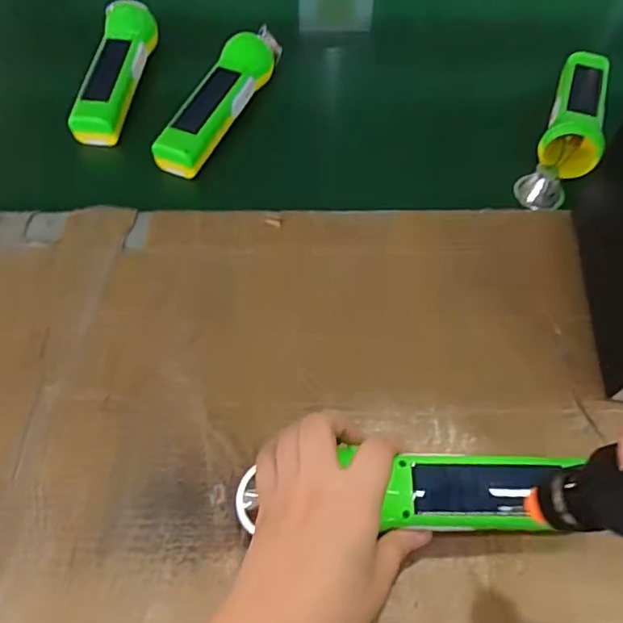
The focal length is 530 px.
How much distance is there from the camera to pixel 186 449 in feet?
1.174

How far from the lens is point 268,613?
0.252 metres

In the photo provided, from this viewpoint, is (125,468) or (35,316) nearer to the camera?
(125,468)

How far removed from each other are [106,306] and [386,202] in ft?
2.632

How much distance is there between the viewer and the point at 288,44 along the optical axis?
881 millimetres

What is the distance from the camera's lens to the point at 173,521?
336 millimetres

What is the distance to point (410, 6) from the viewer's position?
3.204ft

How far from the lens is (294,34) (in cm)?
87.5

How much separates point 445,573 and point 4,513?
0.909 feet

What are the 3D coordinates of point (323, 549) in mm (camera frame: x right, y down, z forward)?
(6, 119, 267)

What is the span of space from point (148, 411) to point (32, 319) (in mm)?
125

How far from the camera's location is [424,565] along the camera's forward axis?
326mm

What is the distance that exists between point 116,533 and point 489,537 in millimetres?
231

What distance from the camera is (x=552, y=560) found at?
32.5 cm

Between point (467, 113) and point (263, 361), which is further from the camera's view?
point (467, 113)

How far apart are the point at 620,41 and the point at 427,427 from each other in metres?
0.911

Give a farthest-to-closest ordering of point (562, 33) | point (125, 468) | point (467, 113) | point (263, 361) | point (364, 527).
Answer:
point (467, 113)
point (562, 33)
point (263, 361)
point (125, 468)
point (364, 527)

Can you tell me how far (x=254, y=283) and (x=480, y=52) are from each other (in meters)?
0.828

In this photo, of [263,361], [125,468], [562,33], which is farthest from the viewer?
[562,33]

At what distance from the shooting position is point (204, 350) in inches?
15.80

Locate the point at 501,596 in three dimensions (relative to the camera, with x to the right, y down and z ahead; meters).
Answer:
(0.113, 0.170, 0.318)

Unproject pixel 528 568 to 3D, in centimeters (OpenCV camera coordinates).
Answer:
(13.2, 15.6, 32.4)
